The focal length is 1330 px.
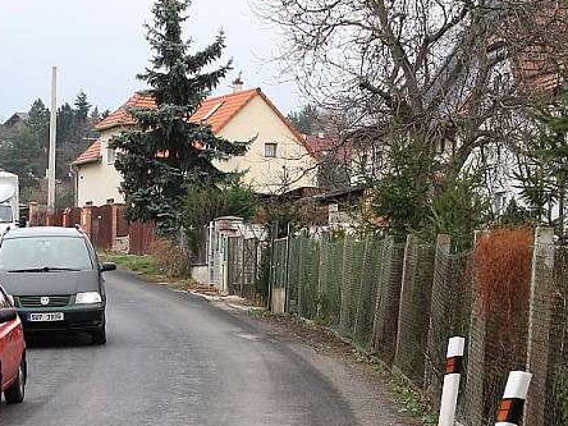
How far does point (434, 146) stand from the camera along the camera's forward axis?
1005 inches

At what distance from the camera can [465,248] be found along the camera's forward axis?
15355 mm

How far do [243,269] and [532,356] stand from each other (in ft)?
86.9

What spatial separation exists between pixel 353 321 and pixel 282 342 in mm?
1654

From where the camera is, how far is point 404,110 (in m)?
27.5

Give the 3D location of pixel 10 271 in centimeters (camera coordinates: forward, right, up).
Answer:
(2245, -458, -99)

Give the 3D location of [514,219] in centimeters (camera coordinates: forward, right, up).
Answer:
(1495, 260, -7)

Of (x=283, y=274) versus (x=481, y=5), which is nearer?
(x=481, y=5)

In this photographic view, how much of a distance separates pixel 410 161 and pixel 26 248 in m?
6.86

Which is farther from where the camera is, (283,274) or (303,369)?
(283,274)

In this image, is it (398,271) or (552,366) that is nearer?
(552,366)

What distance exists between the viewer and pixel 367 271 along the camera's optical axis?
2143cm

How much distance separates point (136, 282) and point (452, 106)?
58.8 ft

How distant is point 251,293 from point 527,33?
712 inches

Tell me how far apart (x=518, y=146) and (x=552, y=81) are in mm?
2393

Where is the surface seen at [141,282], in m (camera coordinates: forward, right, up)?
(42.52, -4.54, -2.20)

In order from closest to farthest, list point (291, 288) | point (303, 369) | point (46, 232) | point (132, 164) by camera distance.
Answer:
point (303, 369) < point (46, 232) < point (291, 288) < point (132, 164)

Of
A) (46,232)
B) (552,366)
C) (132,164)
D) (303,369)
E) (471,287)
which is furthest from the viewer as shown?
(132,164)

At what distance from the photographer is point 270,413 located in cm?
1429

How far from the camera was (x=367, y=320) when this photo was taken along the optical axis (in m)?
21.3

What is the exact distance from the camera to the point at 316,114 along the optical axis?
28.0 meters

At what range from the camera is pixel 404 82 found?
89.6ft

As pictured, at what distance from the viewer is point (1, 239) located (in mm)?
23620
